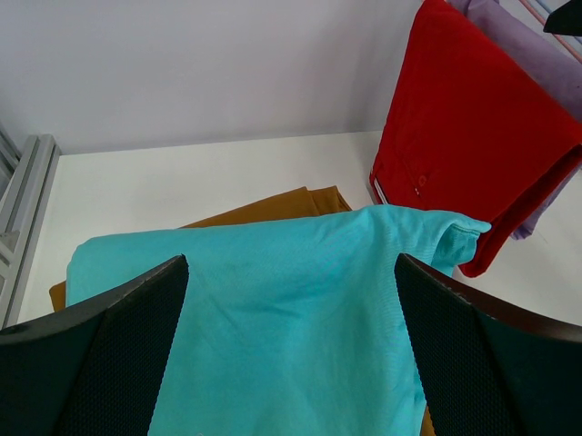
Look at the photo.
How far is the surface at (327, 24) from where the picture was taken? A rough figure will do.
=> 23 inches
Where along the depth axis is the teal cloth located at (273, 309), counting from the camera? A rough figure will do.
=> 9 inches
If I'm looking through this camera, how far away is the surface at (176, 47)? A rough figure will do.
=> 22 inches
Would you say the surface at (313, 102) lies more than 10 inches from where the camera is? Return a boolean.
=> True
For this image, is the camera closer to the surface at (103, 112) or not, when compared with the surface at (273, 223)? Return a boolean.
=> False
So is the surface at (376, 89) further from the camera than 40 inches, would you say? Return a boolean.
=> False
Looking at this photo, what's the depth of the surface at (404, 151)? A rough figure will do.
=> 20 inches
